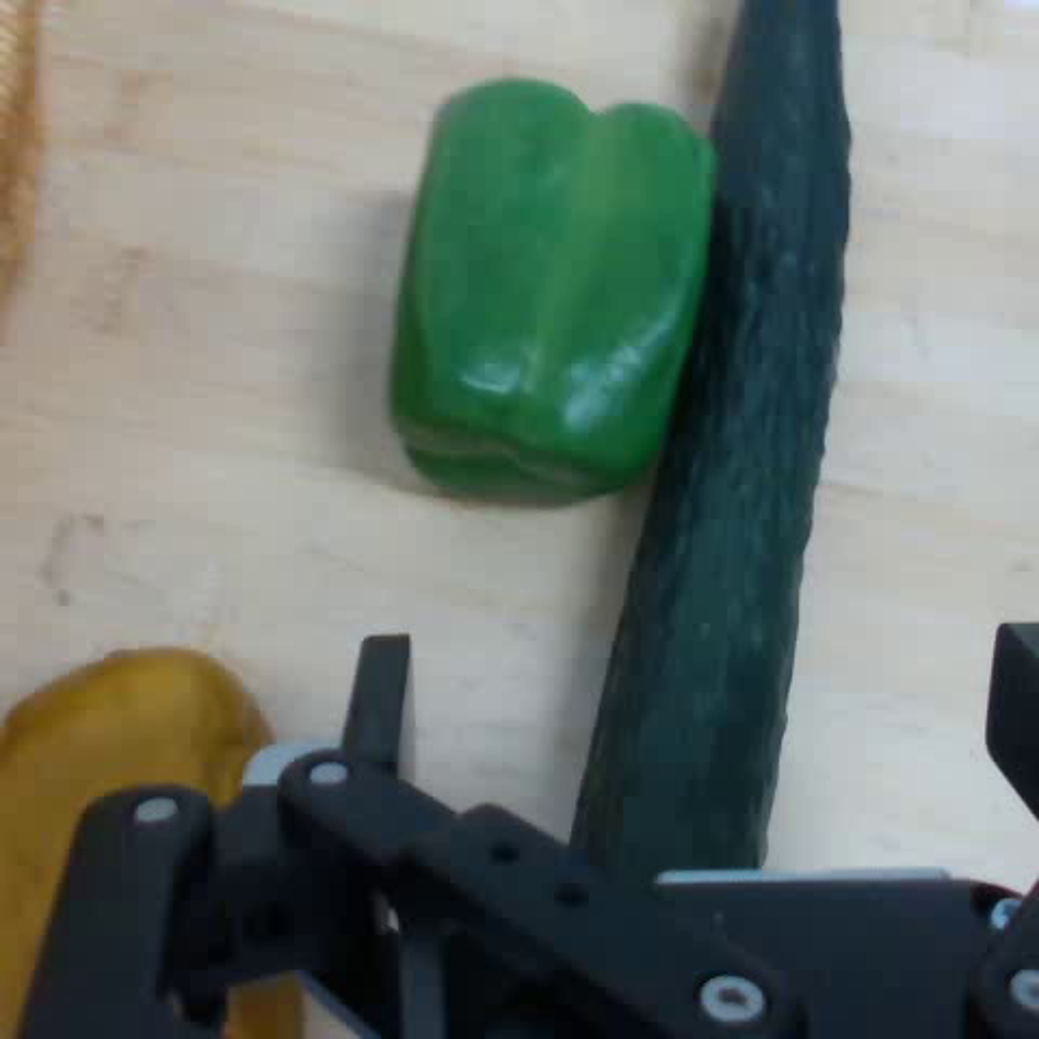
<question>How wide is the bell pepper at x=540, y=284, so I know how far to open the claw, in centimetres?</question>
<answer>5.8</answer>
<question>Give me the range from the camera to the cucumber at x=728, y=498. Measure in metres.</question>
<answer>0.261</answer>
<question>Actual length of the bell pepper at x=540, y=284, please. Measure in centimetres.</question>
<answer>8.4</answer>
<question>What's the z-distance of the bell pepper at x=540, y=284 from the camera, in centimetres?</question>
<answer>25.5</answer>
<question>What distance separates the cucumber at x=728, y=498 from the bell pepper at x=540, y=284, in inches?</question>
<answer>2.2</answer>
